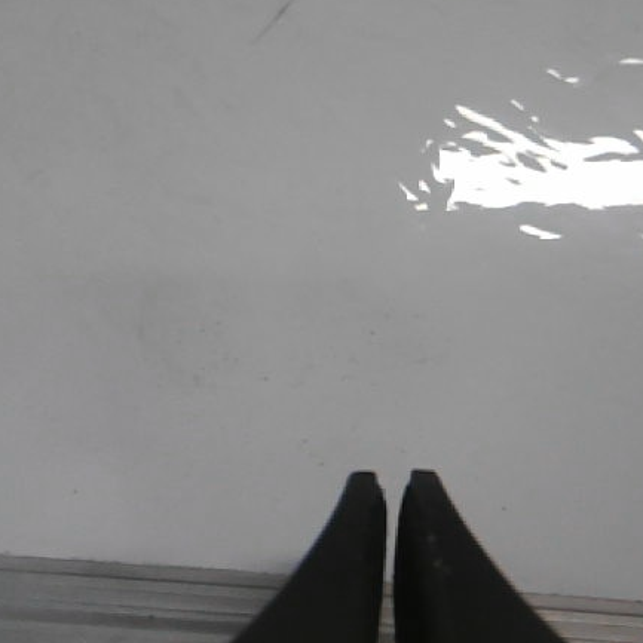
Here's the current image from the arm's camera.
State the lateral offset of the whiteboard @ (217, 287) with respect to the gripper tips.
4.2 centimeters left
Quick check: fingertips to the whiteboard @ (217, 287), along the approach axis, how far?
~7.1 centimeters
